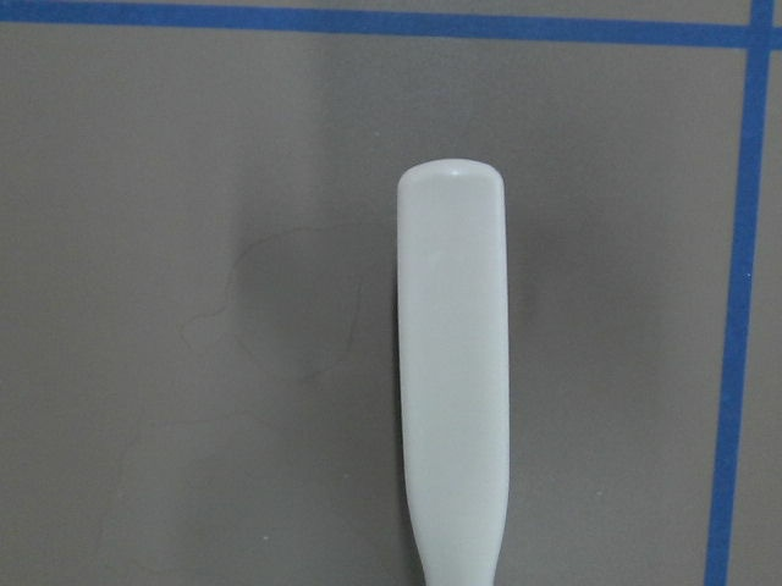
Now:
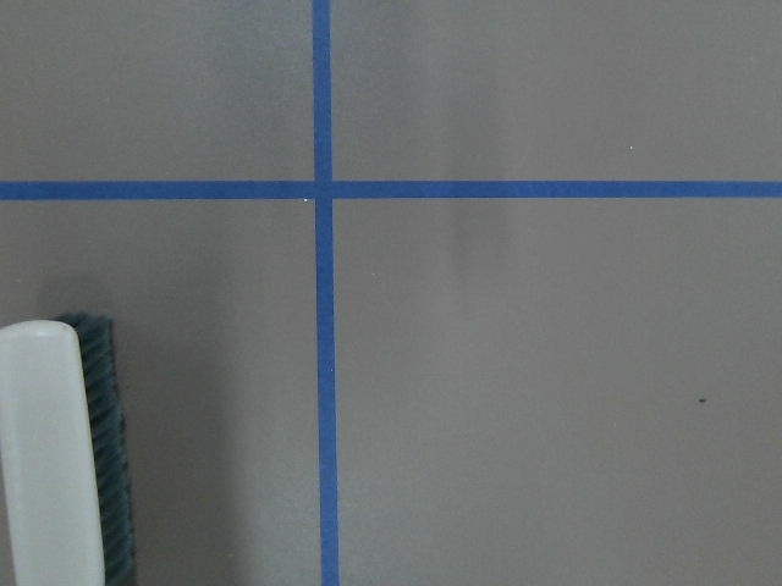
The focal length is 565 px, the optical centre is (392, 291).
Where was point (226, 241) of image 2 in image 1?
[629, 97]
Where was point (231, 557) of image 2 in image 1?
[597, 496]
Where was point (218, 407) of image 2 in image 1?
[598, 308]
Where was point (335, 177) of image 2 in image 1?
[775, 22]
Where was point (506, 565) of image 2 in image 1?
out of view
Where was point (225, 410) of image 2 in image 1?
[607, 313]
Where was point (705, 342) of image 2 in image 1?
out of view
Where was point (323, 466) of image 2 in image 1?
[723, 398]
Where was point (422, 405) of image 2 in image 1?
out of view
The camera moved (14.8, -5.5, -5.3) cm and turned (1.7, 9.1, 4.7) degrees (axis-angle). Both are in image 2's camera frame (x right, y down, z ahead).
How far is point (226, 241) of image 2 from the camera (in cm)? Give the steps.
Same point in image 1: (629, 97)
Lens distortion: small
Corrected for the turn = (629, 97) rotated by (-1.7, -9.1, -4.7) degrees = (513, 110)
Parallax in x = 513 - 226 = 287 px
Pixels from centre = 513 - 392 = 121 px
Depth = (focal length × move right - pixels from centre × move ahead) / parallax = (565 × 14.8 - 121 × (-5.3)) / 287 = (8362 - (-641.3)) / 287 = 9003.3 / 287 = 31.4 cm
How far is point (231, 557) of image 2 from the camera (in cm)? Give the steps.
Same point in image 1: (597, 496)
Lens distortion: small
Corrected for the turn = (597, 496) rotated by (-1.7, -9.1, -4.7) degrees = (518, 492)
Parallax in x = 518 - 231 = 287 px
Pixels from centre = 518 - 392 = 126 px
Depth = (focal length × move right - pixels from centre × move ahead) / parallax = (565 × 14.8 - 126 × (-5.3)) / 287 = (8362 - (-667.8)) / 287 = 9029.8 / 287 = 31.5 cm
